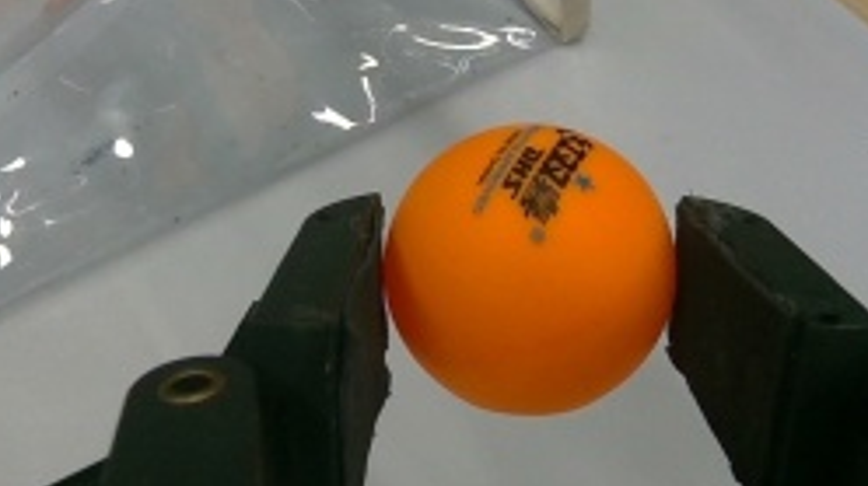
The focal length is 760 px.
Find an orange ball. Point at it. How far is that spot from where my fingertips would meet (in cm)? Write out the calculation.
Where the fingertips would meet: at (528, 256), depth ≈ 11.2 cm
Orange ball: at (526, 263), depth ≈ 8.2 cm
Forward = object depth − fingertip depth = 8.2 − 11.2 = -3.0 cm
Right of the fingertips ≈ -0.3 cm
Down from the fingertips ≈ -0.1 cm
Total distance = √(forward² + right² + down²) = √((-3.0)² + (-0.3)² + (-0.1)²) = 3.0 cm
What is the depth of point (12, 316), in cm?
19.6
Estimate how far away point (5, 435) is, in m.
0.181
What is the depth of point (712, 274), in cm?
8.6
